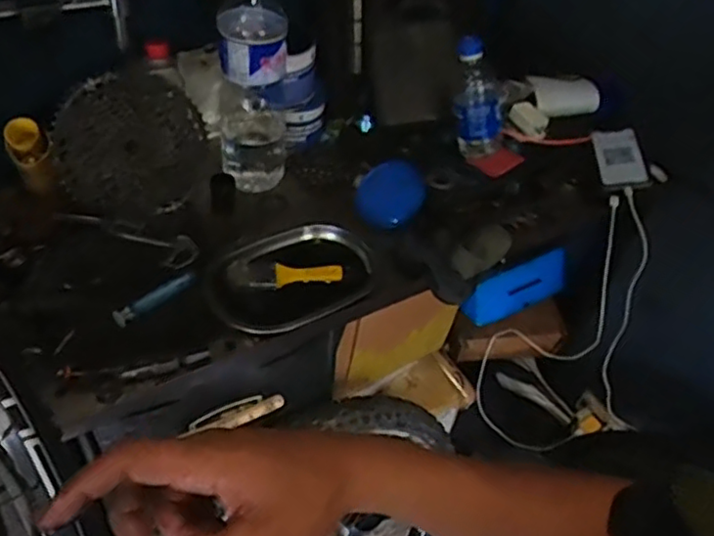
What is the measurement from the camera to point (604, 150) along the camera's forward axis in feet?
3.546

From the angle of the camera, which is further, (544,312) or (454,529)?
(544,312)

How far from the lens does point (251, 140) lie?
3.157ft

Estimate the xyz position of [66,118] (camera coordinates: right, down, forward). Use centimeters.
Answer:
(-37.4, -19.2, 85.6)

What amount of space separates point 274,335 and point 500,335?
0.609 meters

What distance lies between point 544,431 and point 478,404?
17.0cm

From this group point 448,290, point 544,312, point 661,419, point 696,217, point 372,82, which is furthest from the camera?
point 544,312

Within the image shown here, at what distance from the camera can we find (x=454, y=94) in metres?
0.961

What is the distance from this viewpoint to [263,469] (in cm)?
35.4

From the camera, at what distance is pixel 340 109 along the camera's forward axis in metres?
1.075

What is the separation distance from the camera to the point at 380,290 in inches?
32.79

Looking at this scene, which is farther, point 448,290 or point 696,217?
point 696,217

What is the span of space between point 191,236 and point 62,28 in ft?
0.967

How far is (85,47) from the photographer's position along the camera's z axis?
33.37 inches

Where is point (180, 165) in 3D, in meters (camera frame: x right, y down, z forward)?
(-0.243, -0.141, 0.918)

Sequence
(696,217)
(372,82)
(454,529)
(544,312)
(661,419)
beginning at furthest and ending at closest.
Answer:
(544,312)
(661,419)
(372,82)
(696,217)
(454,529)

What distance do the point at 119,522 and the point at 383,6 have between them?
849mm

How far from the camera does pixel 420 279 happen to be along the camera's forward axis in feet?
2.797

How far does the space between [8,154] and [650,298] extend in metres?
0.942

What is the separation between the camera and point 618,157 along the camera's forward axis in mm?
1066

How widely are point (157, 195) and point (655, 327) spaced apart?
2.583 feet

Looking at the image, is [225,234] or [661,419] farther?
[661,419]

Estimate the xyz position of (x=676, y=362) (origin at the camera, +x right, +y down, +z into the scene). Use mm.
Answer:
(522, 154, 1086)
